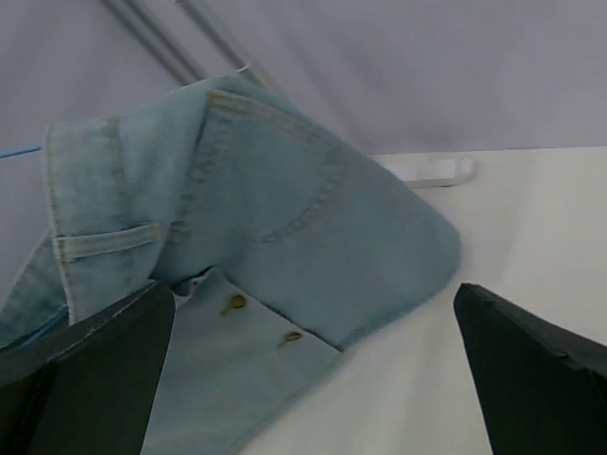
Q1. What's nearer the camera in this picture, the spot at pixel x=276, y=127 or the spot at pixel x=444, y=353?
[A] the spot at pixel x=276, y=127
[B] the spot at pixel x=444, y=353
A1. A

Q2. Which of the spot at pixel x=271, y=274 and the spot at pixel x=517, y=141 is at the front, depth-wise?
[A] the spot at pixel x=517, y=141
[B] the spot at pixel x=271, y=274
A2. B

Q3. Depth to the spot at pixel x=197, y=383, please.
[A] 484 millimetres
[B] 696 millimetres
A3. A

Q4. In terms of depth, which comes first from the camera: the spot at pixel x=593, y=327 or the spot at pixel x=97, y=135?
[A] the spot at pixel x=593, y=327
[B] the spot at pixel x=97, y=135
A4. B

